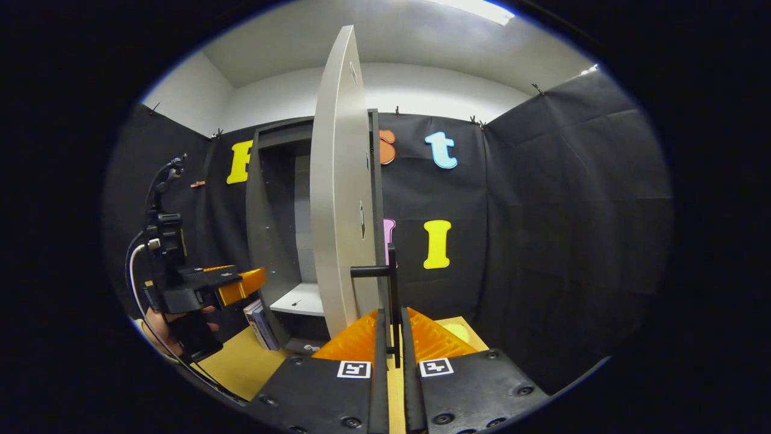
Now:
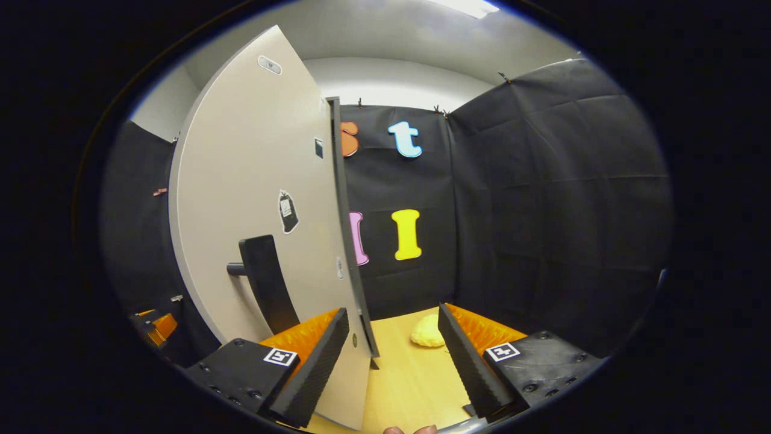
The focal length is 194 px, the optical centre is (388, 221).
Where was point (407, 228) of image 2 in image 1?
[438, 238]
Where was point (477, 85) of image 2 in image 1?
[512, 95]
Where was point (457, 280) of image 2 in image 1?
[481, 293]
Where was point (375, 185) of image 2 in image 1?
[411, 194]
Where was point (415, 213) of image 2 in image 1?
[447, 224]
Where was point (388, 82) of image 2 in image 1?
[425, 91]
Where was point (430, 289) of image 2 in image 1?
[455, 299]
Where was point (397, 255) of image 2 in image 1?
[426, 264]
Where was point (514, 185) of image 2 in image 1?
[545, 201]
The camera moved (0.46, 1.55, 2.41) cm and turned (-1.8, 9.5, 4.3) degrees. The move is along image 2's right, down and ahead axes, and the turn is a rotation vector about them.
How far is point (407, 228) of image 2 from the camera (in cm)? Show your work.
In image 1: (438, 238)
Lens distortion: small
With the camera's turn undone = (438, 238) rotated by (1.8, -9.5, -4.3) degrees = (406, 229)
Parallax in x = 406 − 407 = -1 px, too small to triangulate
Estimated depth ≈ 96.6 cm
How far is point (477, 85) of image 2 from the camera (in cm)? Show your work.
In image 1: (512, 95)
Lens distortion: too large to triangulate
Estimated depth ≈ 115.4 cm
